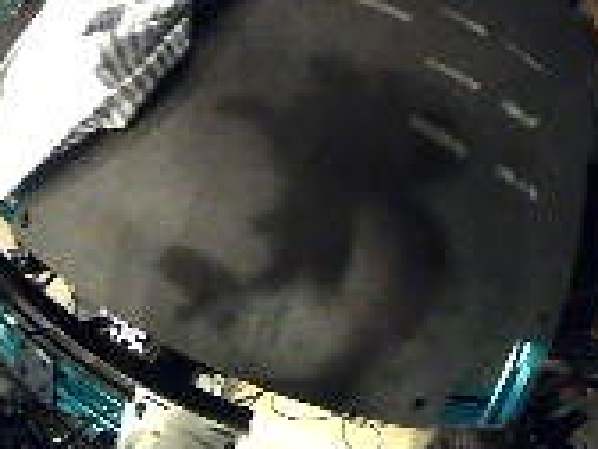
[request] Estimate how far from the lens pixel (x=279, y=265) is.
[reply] Its depth is about 7.0 inches.
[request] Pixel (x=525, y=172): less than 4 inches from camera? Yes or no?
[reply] no
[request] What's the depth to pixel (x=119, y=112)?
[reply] Roughly 6.4 inches from the viewpoint.
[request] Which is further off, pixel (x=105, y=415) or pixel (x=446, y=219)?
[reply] Probably pixel (x=105, y=415).
